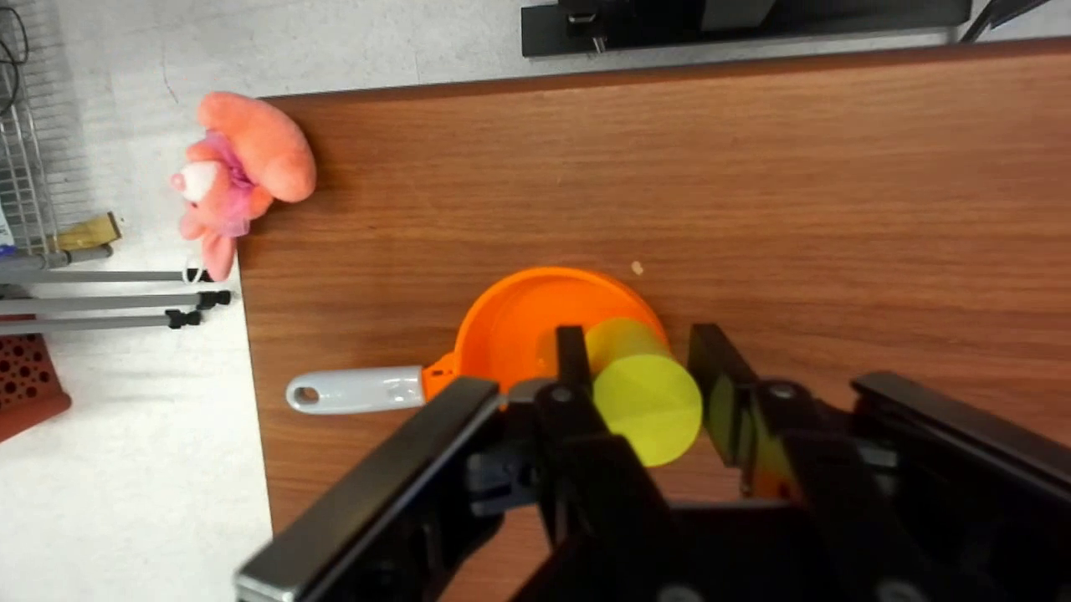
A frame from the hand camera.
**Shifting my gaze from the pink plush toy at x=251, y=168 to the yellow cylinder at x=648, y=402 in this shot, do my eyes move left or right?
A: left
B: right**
B

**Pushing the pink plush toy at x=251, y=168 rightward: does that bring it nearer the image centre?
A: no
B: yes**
B

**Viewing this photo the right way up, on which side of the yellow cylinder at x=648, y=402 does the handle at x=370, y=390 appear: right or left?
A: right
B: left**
B

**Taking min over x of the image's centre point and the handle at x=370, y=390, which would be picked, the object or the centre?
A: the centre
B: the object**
B

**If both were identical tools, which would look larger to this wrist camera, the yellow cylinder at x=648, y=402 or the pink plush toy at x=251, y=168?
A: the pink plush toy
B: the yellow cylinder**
B

